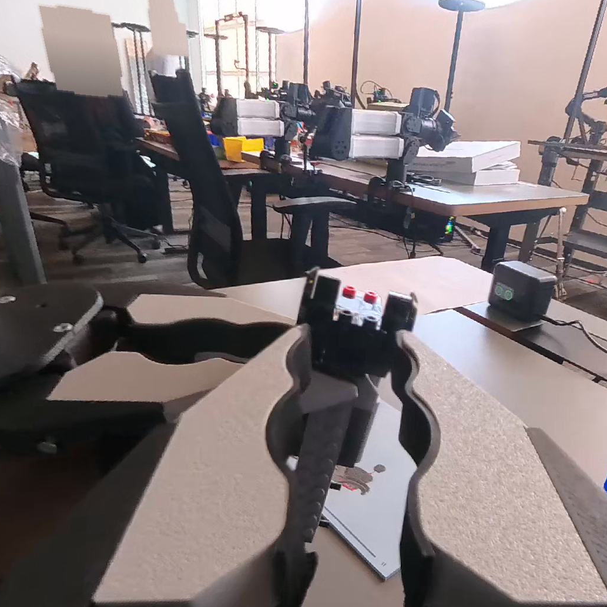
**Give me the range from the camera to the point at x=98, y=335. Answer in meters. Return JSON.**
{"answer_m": 0.208}

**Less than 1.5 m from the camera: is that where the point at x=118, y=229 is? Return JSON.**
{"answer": false}

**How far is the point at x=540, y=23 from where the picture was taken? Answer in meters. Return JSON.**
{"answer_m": 3.911}

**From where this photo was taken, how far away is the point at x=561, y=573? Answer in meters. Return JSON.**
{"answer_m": 0.058}

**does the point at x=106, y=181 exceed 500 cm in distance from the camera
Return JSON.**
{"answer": false}

